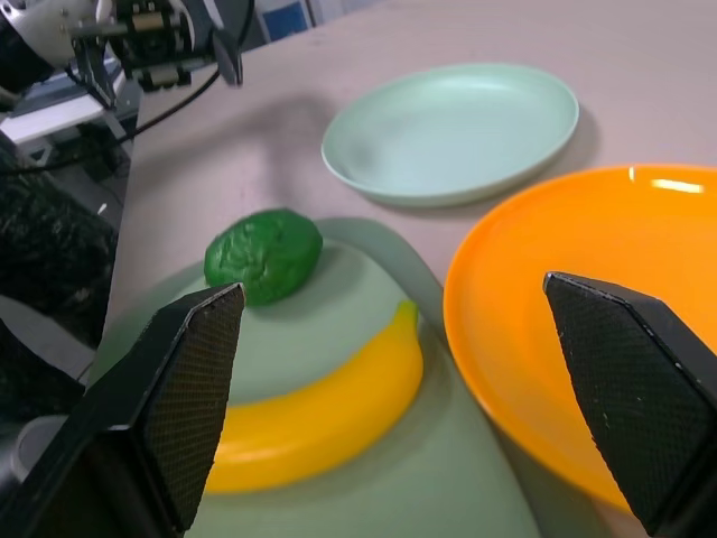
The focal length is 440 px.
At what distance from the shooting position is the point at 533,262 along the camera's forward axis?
0.239 metres

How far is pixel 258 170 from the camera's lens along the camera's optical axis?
1.309ft

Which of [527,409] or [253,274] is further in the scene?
[253,274]

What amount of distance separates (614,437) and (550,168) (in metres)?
0.256

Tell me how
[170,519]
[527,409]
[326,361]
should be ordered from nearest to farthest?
[170,519]
[527,409]
[326,361]

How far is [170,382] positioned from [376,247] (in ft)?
0.744

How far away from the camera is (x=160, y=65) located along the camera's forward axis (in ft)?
0.966

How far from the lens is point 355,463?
0.622 feet

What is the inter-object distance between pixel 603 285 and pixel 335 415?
0.407 feet

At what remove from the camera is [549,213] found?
0.255m

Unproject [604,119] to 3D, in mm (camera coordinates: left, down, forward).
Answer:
(-187, -111, 323)

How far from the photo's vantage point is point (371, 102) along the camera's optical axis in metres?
0.412

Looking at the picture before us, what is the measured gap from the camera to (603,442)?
7.9 centimetres

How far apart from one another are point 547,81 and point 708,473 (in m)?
0.362

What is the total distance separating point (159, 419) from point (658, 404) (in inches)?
2.85

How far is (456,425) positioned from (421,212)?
0.509 feet

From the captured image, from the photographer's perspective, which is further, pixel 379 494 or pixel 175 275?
pixel 175 275

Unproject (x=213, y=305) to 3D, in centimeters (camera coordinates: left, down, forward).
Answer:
(2.6, 0.7, 8.2)

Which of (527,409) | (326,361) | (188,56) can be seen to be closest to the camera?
(527,409)

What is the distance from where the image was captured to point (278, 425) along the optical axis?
0.182 meters

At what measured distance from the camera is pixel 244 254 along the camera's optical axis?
0.246m

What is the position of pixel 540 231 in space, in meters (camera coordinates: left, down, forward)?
(-0.107, -0.021, 0.250)

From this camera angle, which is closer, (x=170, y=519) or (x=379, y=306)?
(x=170, y=519)
